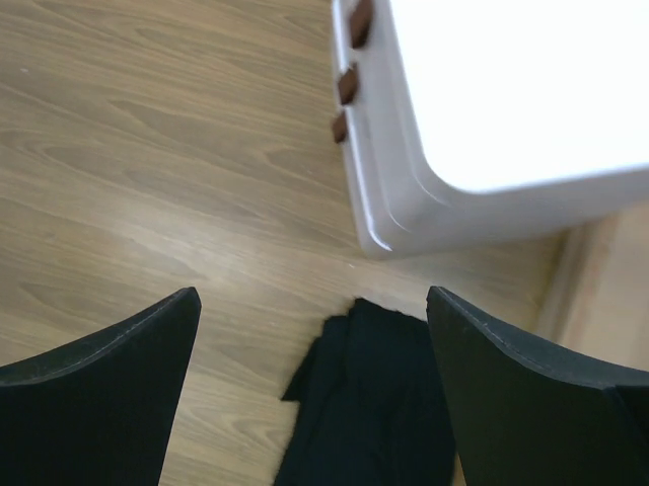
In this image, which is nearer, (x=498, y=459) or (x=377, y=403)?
(x=498, y=459)

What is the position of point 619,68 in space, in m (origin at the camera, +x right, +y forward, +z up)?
(0.149, 0.200, 0.090)

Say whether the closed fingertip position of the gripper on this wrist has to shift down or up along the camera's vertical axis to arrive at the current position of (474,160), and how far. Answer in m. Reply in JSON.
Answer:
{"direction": "up", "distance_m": 0.059}

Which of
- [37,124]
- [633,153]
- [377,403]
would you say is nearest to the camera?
[633,153]

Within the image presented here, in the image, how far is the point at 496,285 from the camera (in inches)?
16.94

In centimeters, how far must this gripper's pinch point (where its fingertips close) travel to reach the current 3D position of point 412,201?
11.0

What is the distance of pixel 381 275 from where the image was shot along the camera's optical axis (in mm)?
428

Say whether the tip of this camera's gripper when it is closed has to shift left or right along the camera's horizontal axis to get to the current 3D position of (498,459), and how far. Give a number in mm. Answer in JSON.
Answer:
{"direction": "right", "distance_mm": 44}

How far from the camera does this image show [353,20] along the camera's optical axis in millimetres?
264

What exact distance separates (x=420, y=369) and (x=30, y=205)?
1.442ft

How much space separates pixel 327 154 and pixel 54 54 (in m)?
0.338

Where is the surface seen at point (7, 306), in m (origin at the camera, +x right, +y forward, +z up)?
(-0.333, 0.410, -0.064)

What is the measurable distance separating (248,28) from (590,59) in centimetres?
38.7

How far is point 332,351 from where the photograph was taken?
361 mm

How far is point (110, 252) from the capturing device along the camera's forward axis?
0.422 metres

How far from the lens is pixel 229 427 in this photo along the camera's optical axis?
39.9 centimetres

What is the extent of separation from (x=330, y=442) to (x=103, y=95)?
0.446m

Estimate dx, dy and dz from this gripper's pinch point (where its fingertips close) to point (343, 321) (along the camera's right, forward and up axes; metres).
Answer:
(0.021, 0.217, -0.051)

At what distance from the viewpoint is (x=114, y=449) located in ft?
0.298

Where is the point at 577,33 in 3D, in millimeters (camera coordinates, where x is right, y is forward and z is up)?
(131, 206, 111)

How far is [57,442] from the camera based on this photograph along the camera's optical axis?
7.2 centimetres

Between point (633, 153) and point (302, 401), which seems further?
point (302, 401)

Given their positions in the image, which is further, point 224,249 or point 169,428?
point 224,249

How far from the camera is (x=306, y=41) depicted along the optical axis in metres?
0.470

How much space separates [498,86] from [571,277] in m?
0.287

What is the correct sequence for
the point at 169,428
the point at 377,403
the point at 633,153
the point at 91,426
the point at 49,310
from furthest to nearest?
the point at 49,310 > the point at 377,403 > the point at 633,153 > the point at 169,428 > the point at 91,426

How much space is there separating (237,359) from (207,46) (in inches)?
14.18
